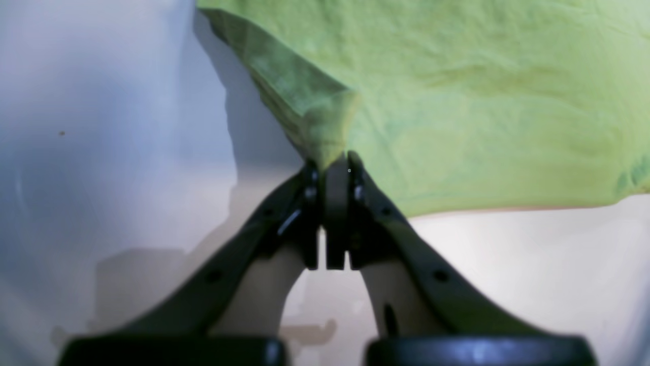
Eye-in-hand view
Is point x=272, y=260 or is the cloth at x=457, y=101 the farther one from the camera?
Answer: The cloth at x=457, y=101.
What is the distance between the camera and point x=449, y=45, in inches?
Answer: 8.0 in.
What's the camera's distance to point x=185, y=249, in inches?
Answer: 7.0 in.
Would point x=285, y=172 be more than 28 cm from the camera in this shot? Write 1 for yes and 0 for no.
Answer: 0
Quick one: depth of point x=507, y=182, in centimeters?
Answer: 21.0 cm.
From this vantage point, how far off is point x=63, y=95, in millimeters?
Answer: 166 mm.
